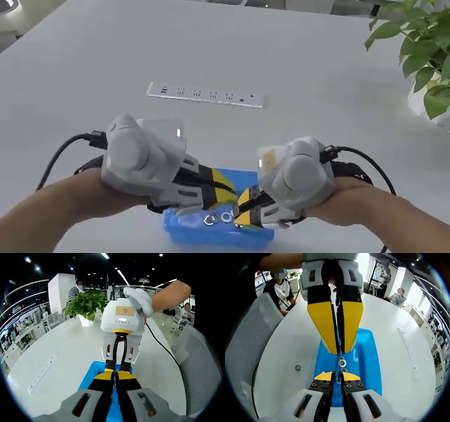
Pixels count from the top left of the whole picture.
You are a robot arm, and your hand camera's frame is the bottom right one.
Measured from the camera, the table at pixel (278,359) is 6.1 inches away.
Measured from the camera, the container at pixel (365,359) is 7.0 inches away.
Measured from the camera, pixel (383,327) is 11.4 inches away.
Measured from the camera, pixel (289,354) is 6.7 inches away.
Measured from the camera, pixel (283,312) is 21.1 inches away.
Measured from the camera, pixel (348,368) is 6.6 inches away.
